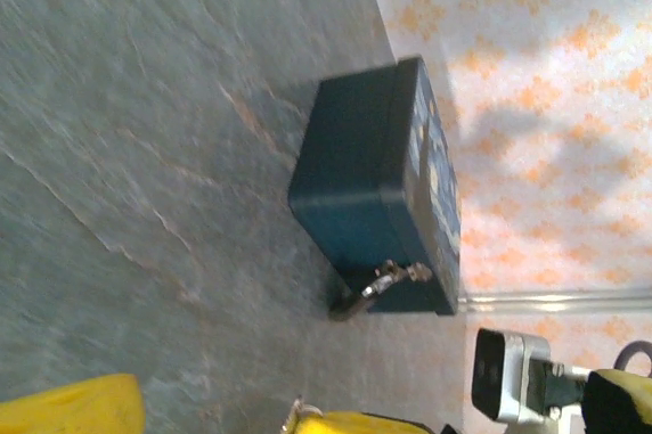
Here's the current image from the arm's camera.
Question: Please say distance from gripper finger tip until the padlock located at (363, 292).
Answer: I'd put it at 21.2 cm.

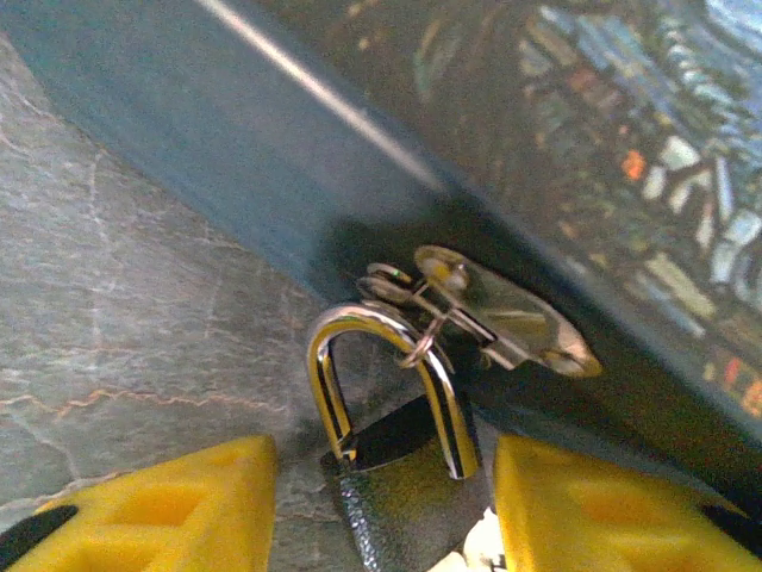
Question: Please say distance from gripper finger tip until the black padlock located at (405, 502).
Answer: I'd put it at 1.0 cm.

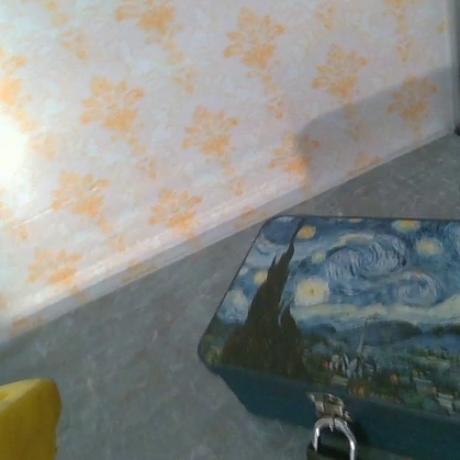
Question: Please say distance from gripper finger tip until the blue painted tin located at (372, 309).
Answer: I'd put it at 15.9 cm.

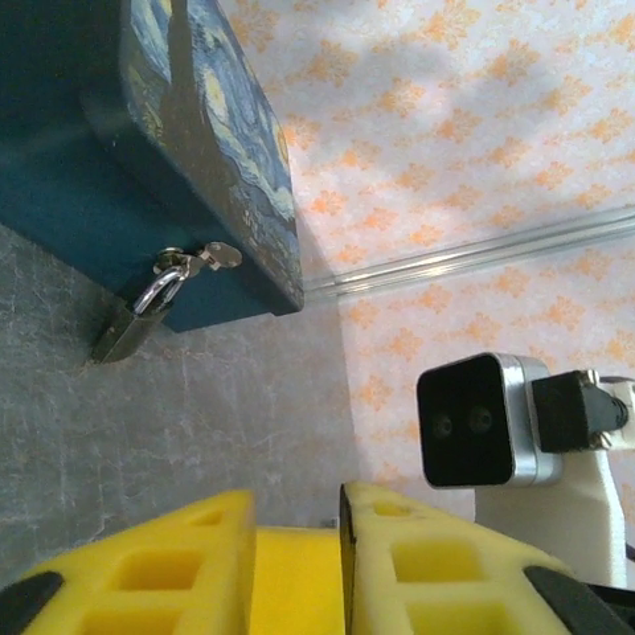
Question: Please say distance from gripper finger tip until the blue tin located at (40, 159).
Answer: I'd put it at 13.4 cm.

